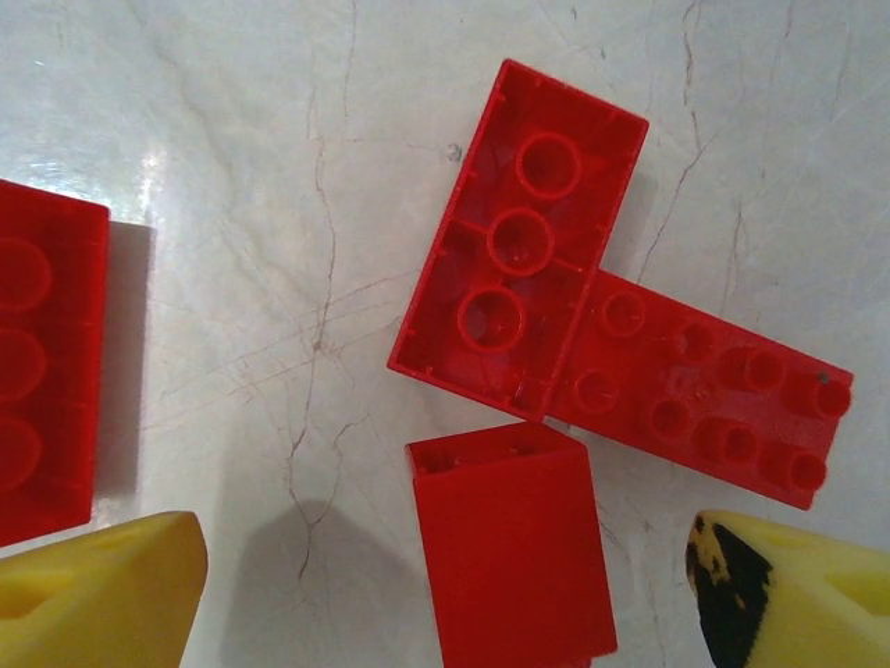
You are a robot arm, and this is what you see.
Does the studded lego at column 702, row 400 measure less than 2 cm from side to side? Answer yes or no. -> no
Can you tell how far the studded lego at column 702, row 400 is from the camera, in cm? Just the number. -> 11
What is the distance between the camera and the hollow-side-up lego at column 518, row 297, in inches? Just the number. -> 4
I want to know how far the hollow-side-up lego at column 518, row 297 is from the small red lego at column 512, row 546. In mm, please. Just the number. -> 45
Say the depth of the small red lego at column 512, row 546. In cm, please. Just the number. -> 10
